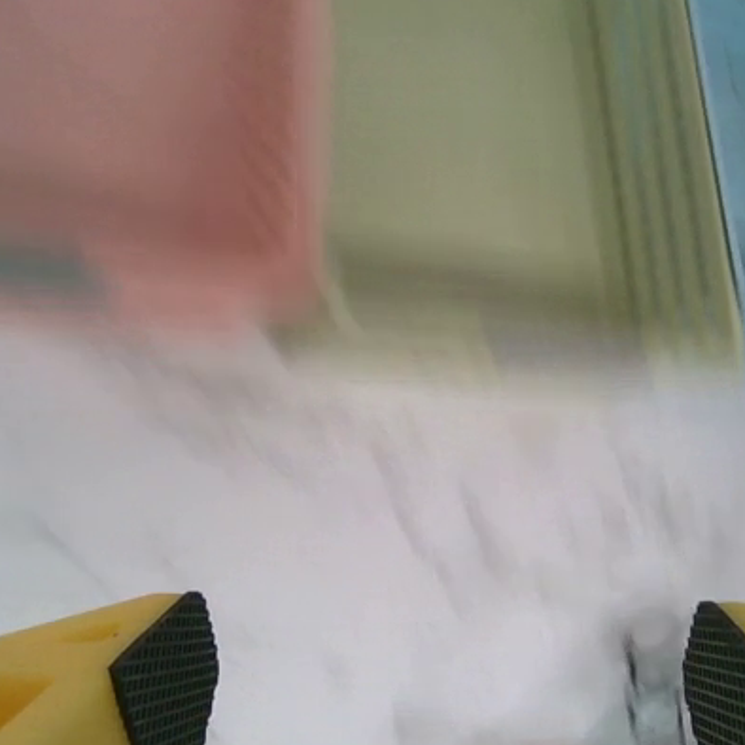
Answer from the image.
In the tool frame, the pink basket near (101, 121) is offset from the fingertips by 15 cm to the left, 3 cm up and 25 cm forward.
